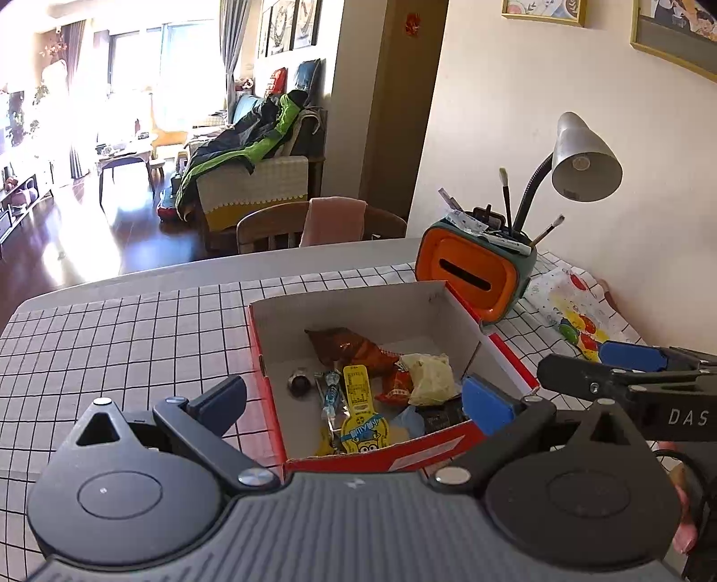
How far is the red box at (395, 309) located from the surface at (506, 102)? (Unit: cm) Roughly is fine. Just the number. 81
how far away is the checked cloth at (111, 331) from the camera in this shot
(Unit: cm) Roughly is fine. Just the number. 44
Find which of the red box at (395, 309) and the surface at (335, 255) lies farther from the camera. surface at (335, 255)
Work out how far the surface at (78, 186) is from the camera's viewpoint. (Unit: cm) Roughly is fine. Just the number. 303
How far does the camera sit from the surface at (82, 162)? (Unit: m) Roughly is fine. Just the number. 3.00
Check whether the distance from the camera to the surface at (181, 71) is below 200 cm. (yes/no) no
